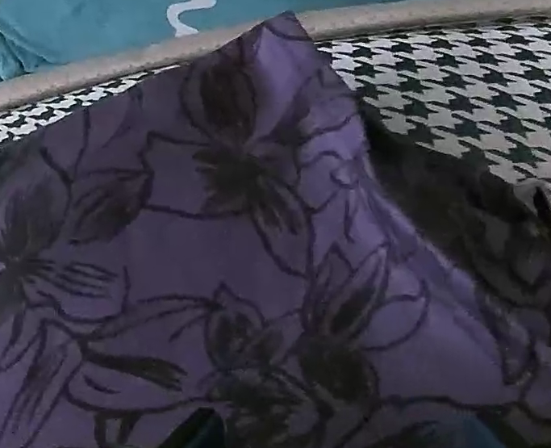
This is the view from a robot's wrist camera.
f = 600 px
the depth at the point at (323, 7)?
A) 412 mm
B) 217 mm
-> A
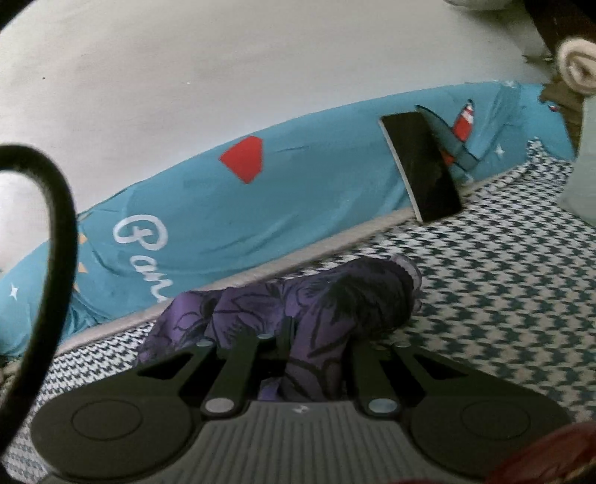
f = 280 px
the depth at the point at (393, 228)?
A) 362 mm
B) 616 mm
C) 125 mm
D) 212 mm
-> A
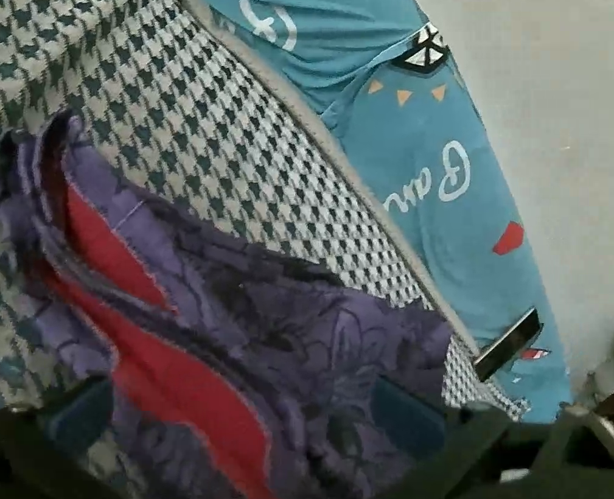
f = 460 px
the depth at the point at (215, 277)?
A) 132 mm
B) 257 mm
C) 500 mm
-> B
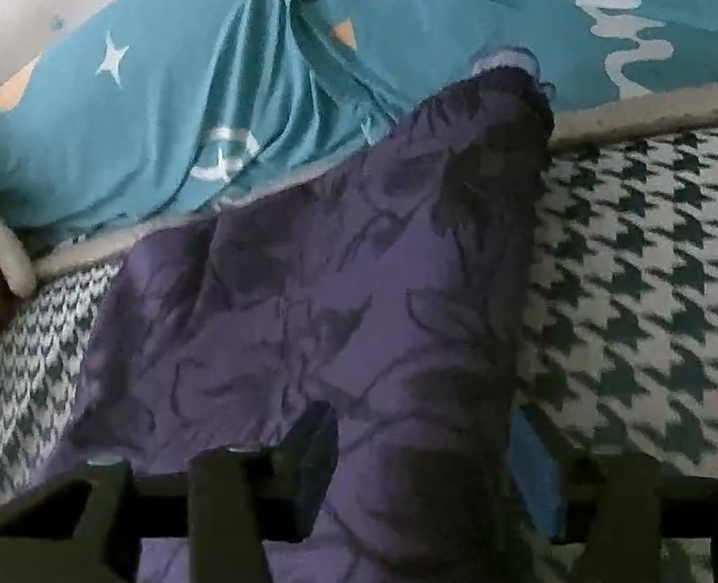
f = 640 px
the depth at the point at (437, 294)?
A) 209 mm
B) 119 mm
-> A
